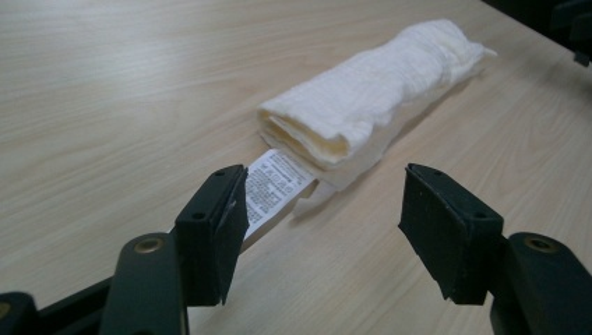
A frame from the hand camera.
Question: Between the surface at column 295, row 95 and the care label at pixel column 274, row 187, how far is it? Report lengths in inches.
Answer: around 2.5 inches

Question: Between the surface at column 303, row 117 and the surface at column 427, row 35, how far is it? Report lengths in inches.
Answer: around 7.9 inches

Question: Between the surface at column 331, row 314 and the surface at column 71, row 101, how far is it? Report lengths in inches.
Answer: around 7.3 inches

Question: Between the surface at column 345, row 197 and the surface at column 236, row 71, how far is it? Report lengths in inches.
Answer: around 5.0 inches

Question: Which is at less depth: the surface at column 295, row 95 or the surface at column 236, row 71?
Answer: the surface at column 295, row 95

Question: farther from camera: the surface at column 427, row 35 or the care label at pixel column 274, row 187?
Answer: the surface at column 427, row 35

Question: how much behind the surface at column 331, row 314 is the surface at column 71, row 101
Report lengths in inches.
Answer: around 1.5 inches

